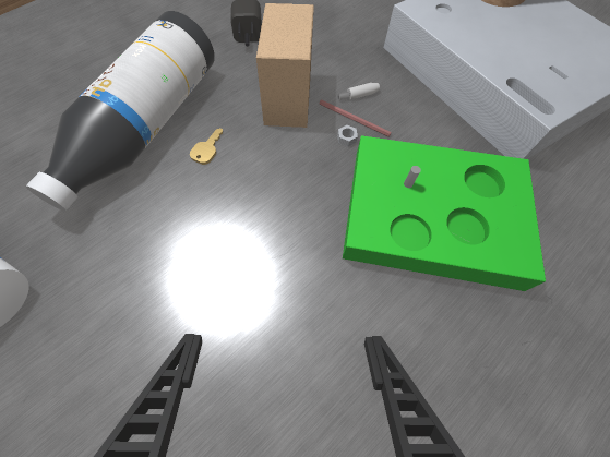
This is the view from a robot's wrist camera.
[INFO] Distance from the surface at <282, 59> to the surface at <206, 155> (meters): 0.103 metres
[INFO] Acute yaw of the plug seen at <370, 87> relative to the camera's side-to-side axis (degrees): 20 deg
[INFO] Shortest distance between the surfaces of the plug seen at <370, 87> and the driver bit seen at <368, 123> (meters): 0.009 metres
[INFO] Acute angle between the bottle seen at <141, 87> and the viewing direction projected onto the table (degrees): 20 deg
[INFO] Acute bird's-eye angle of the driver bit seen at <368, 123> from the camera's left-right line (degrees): 33 deg
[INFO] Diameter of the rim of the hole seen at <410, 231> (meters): 0.029 metres
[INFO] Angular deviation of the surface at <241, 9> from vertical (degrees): 88 deg
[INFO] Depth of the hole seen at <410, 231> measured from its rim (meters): 0.005 metres
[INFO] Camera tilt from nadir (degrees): 26 deg
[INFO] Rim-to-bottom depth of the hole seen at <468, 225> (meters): 0.007 metres
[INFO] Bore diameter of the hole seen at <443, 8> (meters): 0.015 metres
